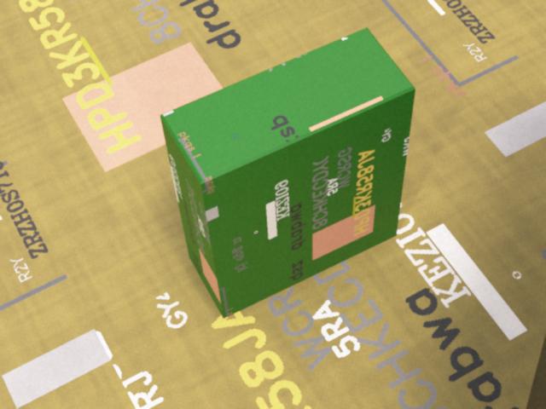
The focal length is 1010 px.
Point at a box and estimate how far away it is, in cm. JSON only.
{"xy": [291, 169], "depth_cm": 31.7}
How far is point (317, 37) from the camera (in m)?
0.449
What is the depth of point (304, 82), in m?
0.318
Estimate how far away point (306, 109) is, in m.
0.312
